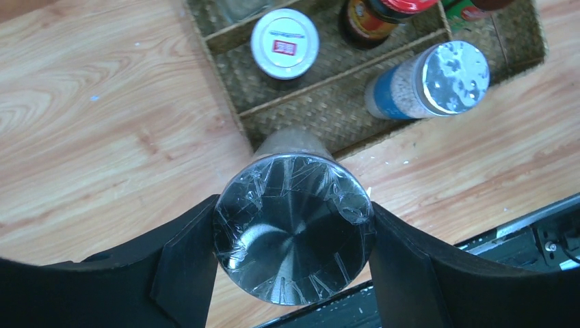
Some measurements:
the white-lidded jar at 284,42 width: 61 millimetres
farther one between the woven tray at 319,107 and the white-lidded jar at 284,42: the woven tray
